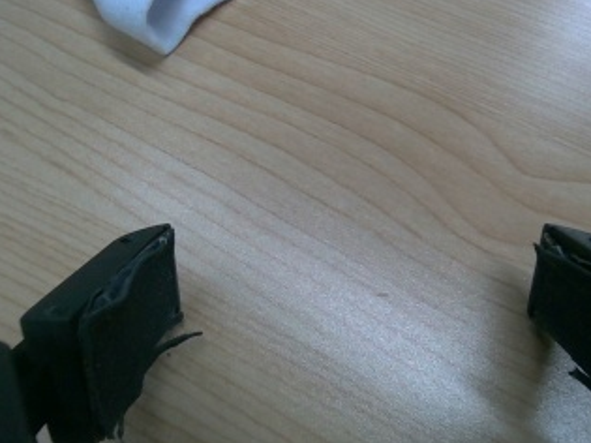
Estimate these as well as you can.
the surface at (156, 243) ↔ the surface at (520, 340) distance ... 8.6 cm.
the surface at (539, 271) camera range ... 8.0 cm.
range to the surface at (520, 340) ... 9.5 cm.
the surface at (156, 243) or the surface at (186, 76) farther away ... The surface at (186, 76).
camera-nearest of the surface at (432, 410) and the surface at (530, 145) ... The surface at (432, 410).
